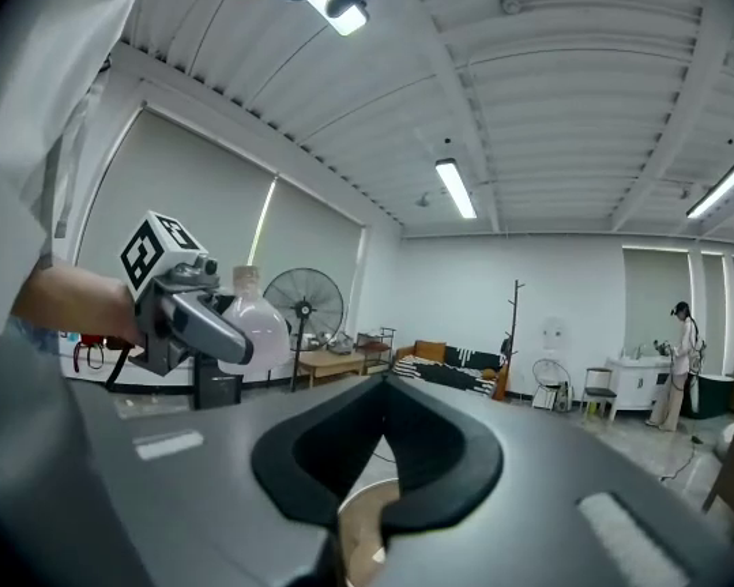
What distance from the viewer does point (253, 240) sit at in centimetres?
228.2

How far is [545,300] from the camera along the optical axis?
2.563 metres

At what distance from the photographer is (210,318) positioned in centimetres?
15.6

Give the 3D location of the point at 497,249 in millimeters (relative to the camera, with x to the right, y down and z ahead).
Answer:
(2273, -739, 3125)

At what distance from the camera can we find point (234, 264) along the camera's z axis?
7.045 feet

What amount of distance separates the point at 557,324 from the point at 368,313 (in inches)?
122.31

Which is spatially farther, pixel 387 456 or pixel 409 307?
pixel 409 307

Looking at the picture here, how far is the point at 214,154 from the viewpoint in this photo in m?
1.701

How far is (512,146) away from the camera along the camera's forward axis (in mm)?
1462

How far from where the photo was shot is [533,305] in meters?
2.674

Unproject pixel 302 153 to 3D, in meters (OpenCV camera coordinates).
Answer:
(-0.845, -1.756, 2.240)

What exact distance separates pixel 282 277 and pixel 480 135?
232.9cm

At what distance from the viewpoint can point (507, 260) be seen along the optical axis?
9.867 ft

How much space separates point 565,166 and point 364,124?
225.8 centimetres

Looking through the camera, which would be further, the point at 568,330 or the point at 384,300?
the point at 384,300

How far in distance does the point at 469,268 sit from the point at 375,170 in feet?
7.599

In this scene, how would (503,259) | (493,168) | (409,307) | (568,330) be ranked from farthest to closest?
(409,307) > (503,259) > (568,330) > (493,168)
